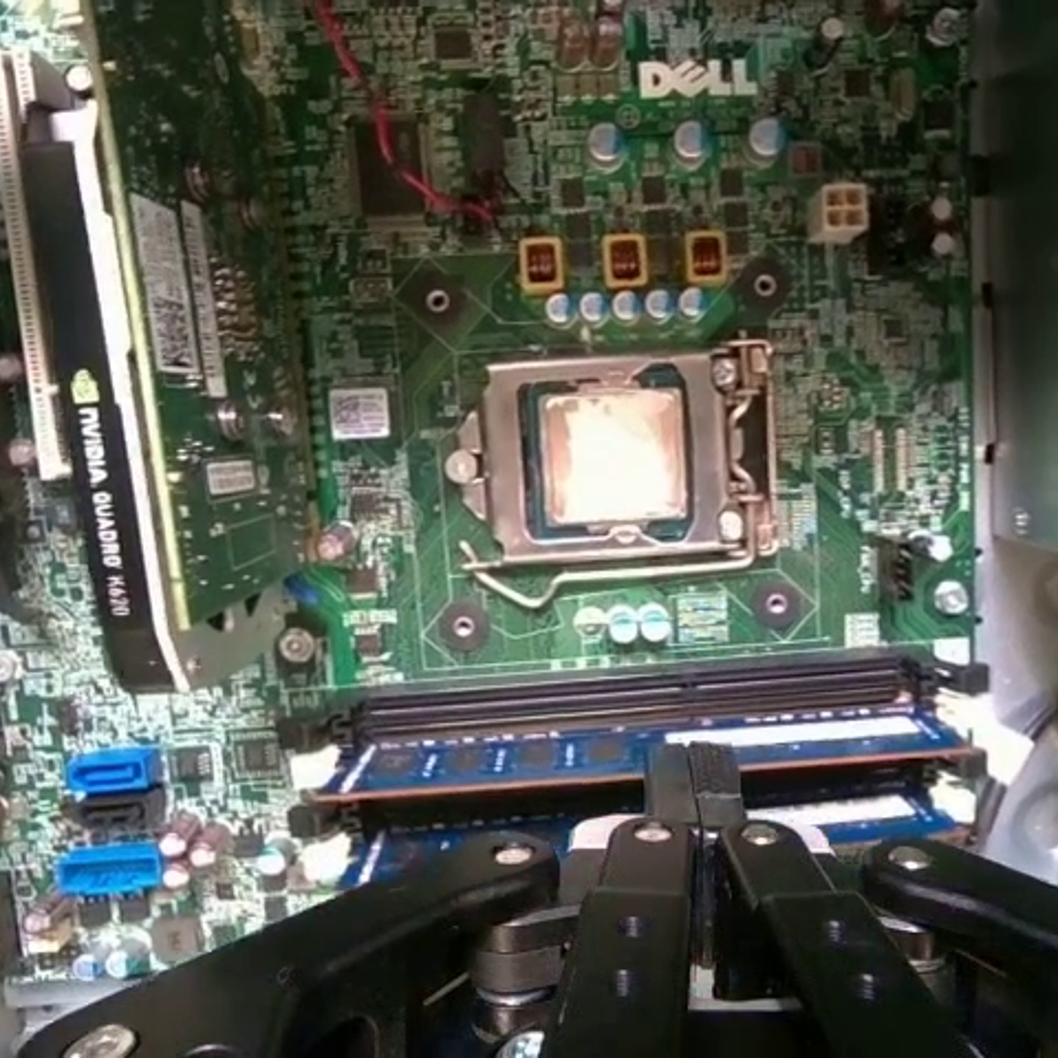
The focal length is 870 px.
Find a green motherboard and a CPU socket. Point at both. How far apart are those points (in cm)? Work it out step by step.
Green motherboard: at (541, 347), depth ≈ 19.9 cm
CPU socket: at (596, 457), depth ≈ 20.0 cm
Offset in the image plane ≈ 2.8 cm
Depth offset = 20.0 - 19.9 = 0.1 cm
Total distance = sqrt(offset in the image plane^2 + depth offset^2) = sqrt(2.8^2 + 0.1^2) = 2.8 cm
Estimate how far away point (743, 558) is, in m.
0.206
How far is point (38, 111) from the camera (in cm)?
12.5
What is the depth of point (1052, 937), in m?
0.093
